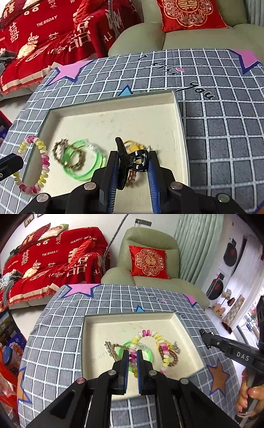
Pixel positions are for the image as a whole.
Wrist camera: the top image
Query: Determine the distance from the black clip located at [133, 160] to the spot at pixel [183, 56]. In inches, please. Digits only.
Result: 15.0
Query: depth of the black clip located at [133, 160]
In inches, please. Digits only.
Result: 4.6
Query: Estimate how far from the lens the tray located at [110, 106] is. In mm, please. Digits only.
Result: 323
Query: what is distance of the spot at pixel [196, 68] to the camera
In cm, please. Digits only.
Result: 36.9
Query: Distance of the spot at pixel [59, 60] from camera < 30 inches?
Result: no
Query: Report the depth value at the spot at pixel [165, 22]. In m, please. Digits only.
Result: 0.839
